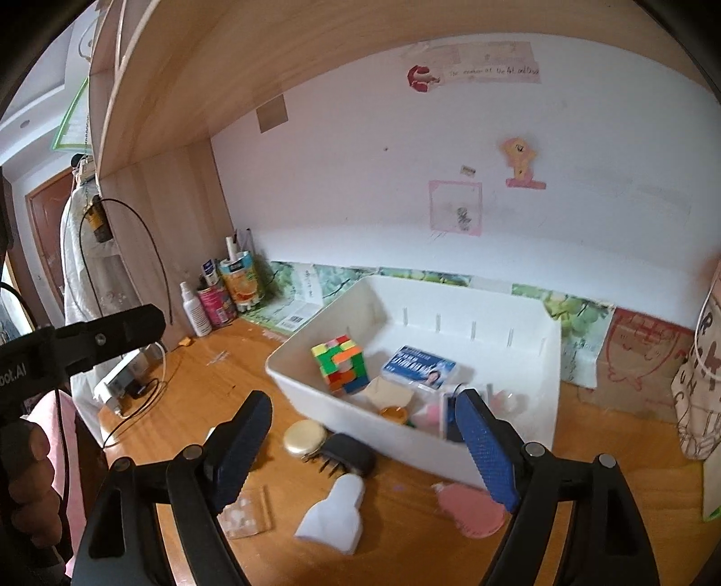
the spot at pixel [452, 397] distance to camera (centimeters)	27.0
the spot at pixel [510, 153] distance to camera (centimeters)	24.9
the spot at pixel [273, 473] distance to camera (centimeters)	28.2
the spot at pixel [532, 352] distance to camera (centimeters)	35.7
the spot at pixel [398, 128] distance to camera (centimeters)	30.9
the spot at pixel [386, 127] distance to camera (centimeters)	31.6
